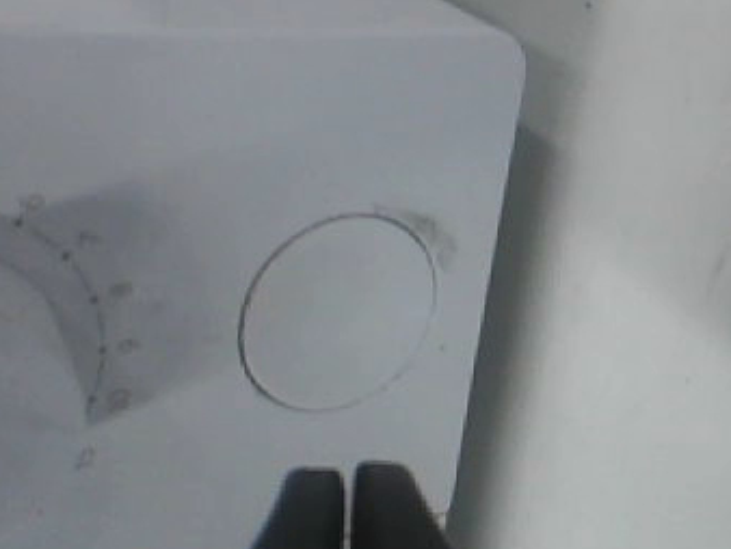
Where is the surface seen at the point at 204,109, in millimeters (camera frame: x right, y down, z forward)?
(-23, -23, 151)

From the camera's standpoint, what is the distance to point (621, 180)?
18.2 centimetres

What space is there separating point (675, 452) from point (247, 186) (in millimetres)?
80

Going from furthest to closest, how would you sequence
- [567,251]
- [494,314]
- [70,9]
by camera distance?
[494,314]
[567,251]
[70,9]

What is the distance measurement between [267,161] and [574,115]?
0.204ft

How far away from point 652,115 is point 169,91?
7.7 centimetres

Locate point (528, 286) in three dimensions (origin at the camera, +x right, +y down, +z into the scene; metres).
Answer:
(0.031, 0.002, 0.208)

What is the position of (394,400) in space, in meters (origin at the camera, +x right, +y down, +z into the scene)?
(0.005, 0.022, 0.190)

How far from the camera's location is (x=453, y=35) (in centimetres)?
16.6

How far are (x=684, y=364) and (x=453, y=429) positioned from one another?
0.05 meters

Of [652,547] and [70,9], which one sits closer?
[70,9]

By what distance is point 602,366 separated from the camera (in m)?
0.19

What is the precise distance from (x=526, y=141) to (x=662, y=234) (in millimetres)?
40

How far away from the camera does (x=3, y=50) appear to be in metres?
0.14

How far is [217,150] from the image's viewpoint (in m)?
0.15

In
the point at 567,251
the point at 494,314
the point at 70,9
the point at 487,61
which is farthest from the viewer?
the point at 494,314

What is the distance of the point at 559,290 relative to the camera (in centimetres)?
19.9

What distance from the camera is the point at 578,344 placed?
0.642ft

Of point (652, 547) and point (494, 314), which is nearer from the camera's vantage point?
point (652, 547)

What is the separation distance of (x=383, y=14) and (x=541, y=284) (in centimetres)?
6.2

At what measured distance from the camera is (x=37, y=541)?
16.9cm

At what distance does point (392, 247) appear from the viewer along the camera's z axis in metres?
0.17
